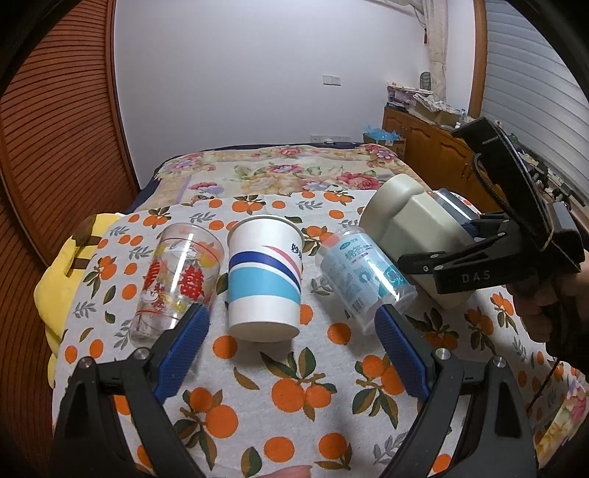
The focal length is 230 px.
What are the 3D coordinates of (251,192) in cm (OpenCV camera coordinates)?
(-16.3, -20.5, 86.0)

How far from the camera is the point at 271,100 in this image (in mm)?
1696

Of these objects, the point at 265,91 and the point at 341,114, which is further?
the point at 341,114

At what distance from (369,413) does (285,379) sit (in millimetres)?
71

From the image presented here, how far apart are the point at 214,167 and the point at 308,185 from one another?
18.84 inches

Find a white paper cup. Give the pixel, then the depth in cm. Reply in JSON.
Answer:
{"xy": [263, 279], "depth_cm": 15.0}

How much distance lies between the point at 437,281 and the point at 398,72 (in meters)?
2.51

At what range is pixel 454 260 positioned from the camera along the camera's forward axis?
0.465ft

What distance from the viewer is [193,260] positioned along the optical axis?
163 millimetres

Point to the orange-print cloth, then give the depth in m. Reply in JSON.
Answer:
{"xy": [295, 390], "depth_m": 0.143}

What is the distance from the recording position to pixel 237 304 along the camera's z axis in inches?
5.66

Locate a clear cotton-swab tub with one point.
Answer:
(364, 279)

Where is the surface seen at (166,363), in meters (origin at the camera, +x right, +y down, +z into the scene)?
(-0.047, 0.044, 0.066)

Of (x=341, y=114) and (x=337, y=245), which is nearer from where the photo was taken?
(x=337, y=245)

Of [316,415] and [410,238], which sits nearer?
[316,415]

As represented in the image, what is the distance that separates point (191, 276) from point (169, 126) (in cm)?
210.7

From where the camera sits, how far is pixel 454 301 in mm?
165

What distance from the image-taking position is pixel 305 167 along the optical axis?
1.06m

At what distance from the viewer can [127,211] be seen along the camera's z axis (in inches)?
27.28

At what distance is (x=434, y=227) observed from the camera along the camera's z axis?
17.6 centimetres
